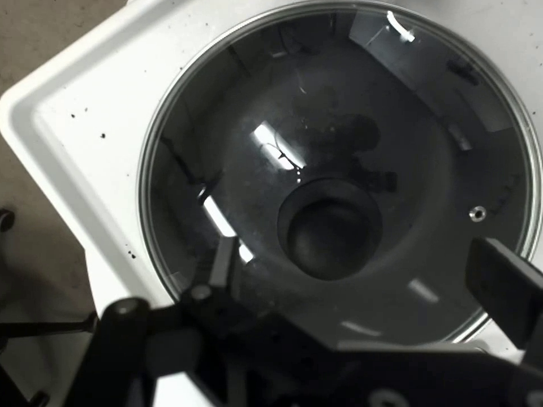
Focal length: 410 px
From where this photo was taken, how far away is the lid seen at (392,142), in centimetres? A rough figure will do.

34 centimetres

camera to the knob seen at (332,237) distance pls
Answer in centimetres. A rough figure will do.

22 centimetres

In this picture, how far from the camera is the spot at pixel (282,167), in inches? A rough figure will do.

14 inches

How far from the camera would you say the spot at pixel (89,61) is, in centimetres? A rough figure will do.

35 centimetres

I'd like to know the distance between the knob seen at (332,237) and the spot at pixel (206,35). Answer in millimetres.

221 millimetres

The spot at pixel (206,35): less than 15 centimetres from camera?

No

